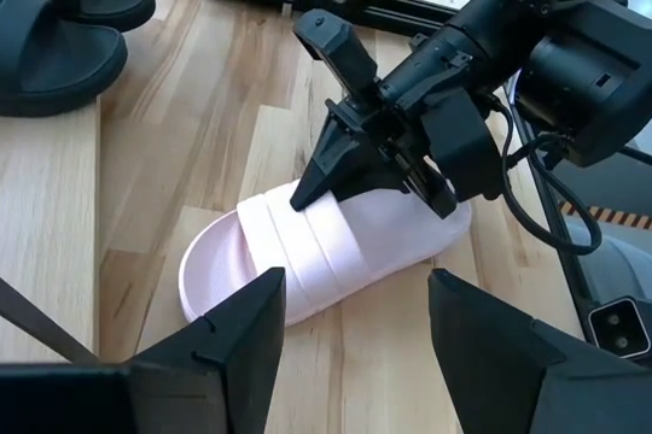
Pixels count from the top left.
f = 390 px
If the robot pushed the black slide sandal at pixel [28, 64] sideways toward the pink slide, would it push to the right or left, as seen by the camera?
right

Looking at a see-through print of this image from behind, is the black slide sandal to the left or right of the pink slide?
right

